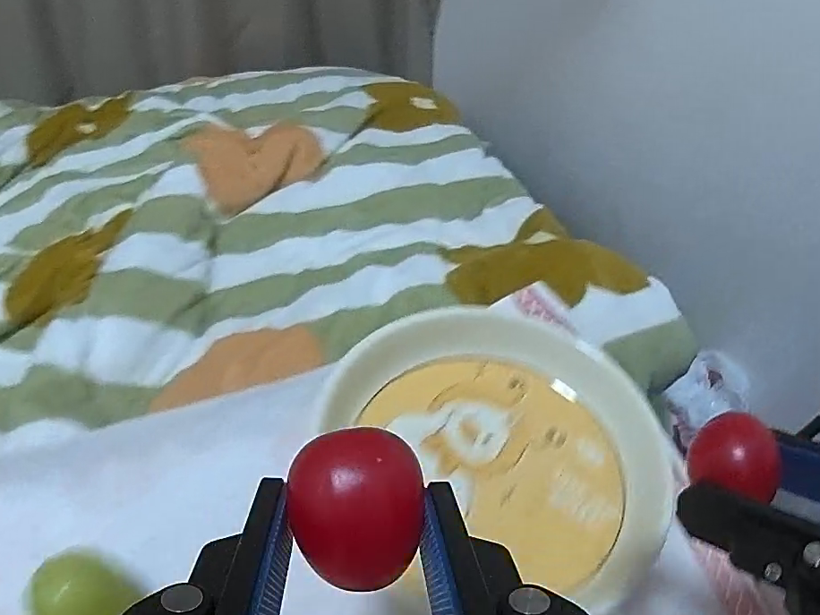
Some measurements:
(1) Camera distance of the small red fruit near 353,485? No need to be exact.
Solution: 10 cm.
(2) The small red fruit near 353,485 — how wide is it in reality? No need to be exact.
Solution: 3 cm.
